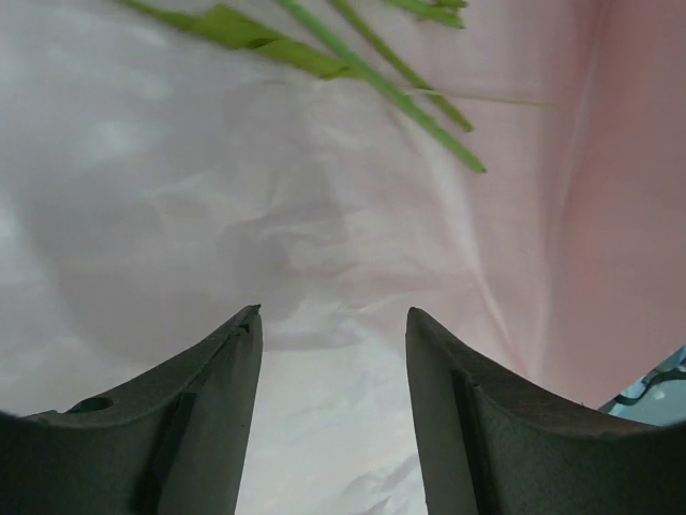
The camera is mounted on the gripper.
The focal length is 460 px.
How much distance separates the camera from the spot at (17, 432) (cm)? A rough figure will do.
4 cm.

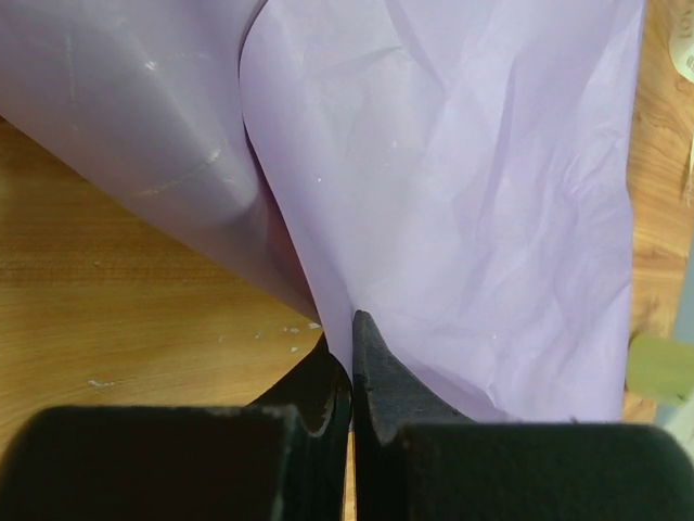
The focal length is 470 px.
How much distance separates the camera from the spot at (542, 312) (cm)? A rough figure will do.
29 cm.

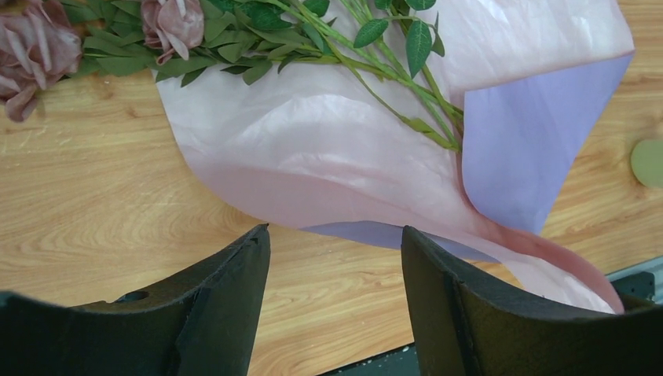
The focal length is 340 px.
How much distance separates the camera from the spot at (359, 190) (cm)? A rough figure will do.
32 cm.

